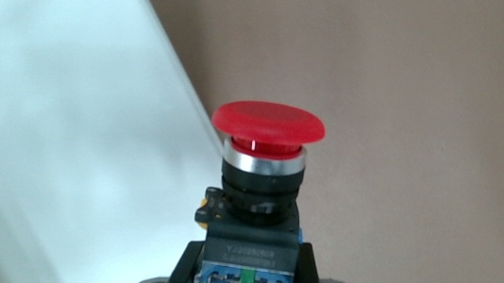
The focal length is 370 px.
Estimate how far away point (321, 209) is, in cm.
40.5
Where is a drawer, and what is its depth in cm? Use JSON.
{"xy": [57, 92], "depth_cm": 26.9}
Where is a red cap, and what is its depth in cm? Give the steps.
Pixel: (267, 123)
Edge pixels: (214, 125), (323, 135)
Apparent span = sqrt((323 - 214)^2 + (135 - 125)^2) = 109 px
Real span: about 3.9 cm
Depth = focal length * real span / apparent span = 370 * 3.9 / 109 = 13.2 cm
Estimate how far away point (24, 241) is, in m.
0.28
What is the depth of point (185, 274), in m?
0.13
